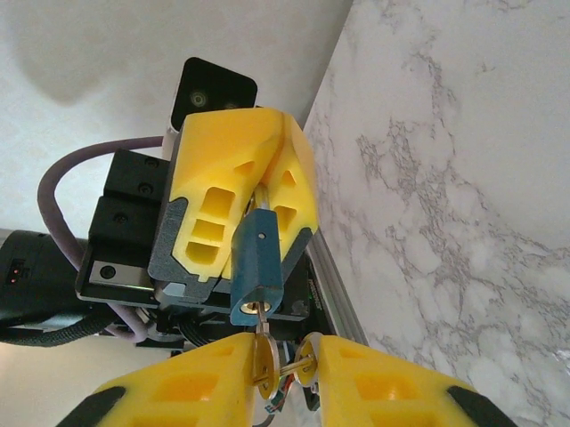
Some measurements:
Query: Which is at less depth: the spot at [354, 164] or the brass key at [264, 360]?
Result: The brass key at [264, 360].
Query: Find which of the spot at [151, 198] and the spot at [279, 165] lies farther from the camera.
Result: The spot at [151, 198].
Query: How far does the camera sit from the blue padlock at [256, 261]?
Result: 9 centimetres.
